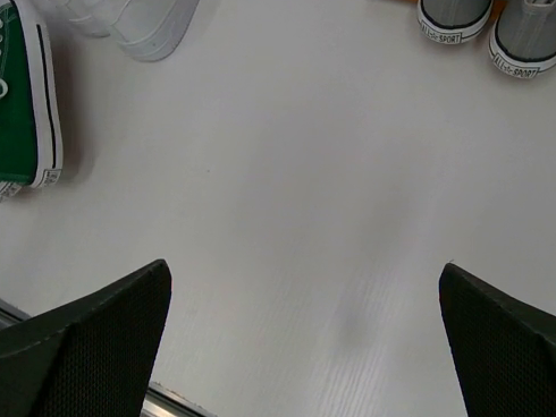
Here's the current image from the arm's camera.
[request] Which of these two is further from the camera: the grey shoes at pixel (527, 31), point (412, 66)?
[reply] Point (412, 66)
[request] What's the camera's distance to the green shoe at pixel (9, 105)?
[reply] 18.7 inches
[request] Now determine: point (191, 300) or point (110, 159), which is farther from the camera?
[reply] Point (110, 159)
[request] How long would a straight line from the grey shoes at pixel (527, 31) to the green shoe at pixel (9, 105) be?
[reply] 19.3 inches
